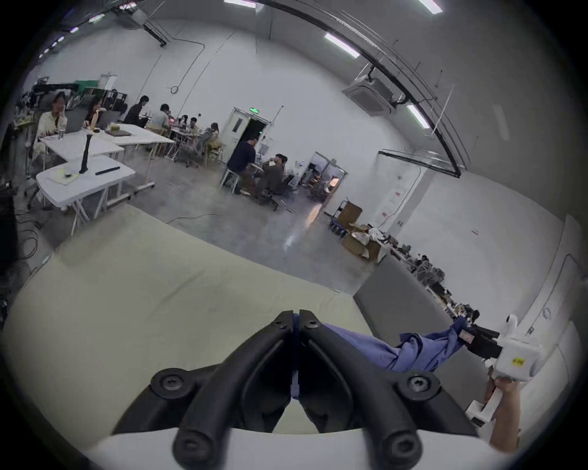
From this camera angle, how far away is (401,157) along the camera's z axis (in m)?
5.26

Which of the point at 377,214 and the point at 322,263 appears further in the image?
the point at 377,214

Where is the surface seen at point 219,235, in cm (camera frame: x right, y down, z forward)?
(-96.1, -0.3, 211.9)

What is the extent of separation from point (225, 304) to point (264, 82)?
22.901 feet

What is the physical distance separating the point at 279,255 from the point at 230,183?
235.4 cm

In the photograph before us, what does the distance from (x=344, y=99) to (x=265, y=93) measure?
300.9 centimetres

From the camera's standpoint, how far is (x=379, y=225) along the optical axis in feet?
23.96

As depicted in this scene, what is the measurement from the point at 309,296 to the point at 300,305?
0.481 feet

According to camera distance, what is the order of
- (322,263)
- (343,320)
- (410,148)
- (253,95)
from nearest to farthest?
(343,320) < (322,263) < (253,95) < (410,148)

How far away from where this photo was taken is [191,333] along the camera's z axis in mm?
529

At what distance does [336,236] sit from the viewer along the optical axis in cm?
533.7

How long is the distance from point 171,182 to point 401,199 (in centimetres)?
803.0

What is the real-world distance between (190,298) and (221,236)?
1.56 metres

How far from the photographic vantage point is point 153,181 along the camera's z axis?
2169 mm

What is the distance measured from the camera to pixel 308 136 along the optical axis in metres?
5.81

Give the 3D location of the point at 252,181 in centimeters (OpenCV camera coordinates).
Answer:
(-97.5, -127.1, 390.0)

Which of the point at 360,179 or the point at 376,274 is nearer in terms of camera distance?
the point at 376,274

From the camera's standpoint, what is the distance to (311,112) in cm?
539.3

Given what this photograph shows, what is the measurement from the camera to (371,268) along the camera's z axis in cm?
431.8

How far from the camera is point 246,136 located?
549.3 centimetres

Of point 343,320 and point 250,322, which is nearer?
point 250,322

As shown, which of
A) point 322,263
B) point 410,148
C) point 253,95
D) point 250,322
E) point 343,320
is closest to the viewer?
point 250,322

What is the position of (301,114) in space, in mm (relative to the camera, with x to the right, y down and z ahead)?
(250, -4412, 5388)
